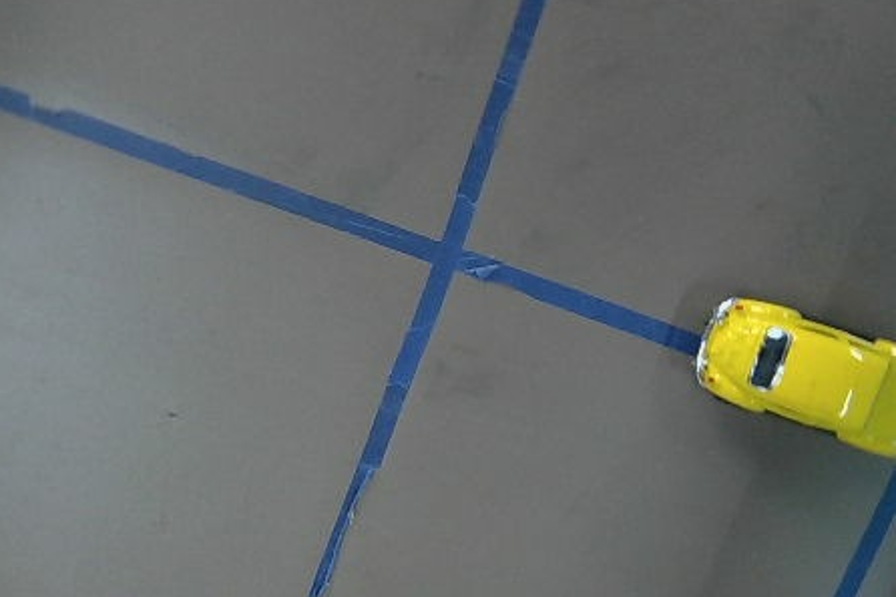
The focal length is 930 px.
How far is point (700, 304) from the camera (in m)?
0.423
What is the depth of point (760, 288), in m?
0.422
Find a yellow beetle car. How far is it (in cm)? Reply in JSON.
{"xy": [770, 360], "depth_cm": 39.2}
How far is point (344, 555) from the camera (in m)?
0.444
